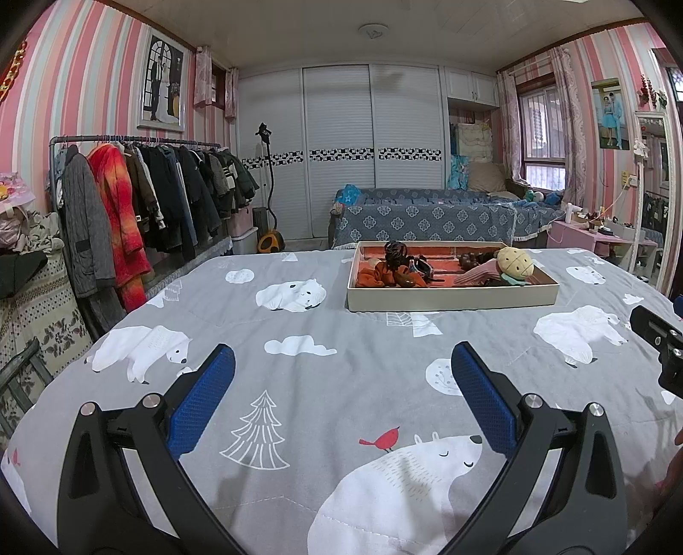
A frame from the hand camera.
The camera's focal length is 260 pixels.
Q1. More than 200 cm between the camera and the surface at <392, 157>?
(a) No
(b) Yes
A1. b

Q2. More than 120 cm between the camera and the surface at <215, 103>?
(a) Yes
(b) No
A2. a

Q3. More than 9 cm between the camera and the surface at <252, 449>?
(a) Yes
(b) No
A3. a

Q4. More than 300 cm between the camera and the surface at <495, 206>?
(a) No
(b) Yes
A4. a

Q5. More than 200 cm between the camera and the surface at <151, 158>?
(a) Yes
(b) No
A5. b

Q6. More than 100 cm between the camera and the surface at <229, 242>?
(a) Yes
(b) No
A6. a

